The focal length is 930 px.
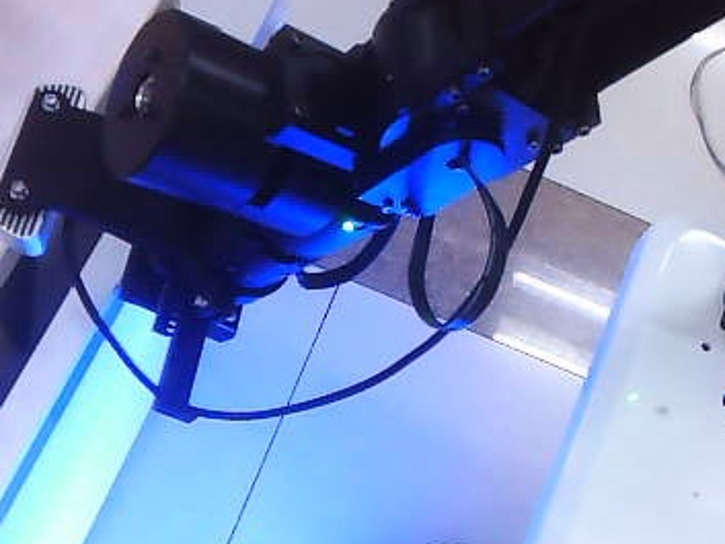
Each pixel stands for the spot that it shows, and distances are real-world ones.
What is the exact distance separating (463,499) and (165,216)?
0.918 metres

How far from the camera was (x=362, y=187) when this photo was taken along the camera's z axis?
1.111ft

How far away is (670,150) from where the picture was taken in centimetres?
156.0

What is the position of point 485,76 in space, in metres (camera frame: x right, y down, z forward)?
(0.039, -0.062, 0.297)

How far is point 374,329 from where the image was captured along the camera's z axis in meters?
1.327

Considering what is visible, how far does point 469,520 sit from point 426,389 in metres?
0.191

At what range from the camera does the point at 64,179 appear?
0.401 meters

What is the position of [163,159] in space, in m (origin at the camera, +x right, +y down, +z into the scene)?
(-0.066, -0.037, 0.316)

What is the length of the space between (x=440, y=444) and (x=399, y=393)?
91mm

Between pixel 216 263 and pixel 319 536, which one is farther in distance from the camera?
pixel 319 536

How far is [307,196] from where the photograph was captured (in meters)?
0.342

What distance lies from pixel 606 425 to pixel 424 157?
0.249m

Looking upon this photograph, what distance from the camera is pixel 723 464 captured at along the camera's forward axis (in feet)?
1.632

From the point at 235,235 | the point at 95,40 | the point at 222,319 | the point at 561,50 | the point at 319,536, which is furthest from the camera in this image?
the point at 319,536

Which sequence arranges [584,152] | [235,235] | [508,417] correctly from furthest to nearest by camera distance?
[584,152] → [508,417] → [235,235]

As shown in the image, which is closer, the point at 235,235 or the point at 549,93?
the point at 549,93

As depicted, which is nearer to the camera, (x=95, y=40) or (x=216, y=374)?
(x=95, y=40)

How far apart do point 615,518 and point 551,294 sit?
946 millimetres

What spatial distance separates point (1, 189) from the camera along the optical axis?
1.323 ft

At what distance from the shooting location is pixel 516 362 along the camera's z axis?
1343 millimetres

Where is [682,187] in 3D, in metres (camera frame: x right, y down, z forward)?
(0.532, -0.140, 1.534)

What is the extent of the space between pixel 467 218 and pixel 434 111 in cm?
113.0

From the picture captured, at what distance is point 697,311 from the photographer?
53.5 centimetres
